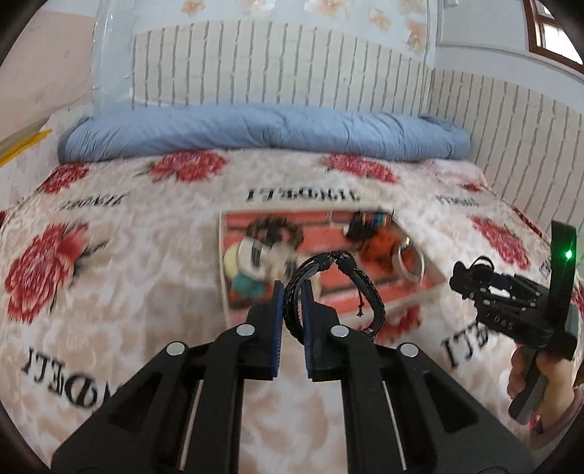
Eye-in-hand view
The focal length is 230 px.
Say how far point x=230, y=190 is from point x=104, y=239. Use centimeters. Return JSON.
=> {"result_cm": 30.3}
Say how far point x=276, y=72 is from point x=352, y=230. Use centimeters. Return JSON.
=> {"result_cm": 102.4}
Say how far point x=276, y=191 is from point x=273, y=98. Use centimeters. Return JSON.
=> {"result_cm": 82.2}
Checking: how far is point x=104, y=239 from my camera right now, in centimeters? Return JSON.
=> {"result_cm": 31.2}
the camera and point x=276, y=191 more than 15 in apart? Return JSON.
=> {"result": true}
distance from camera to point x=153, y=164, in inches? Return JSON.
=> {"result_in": 24.1}
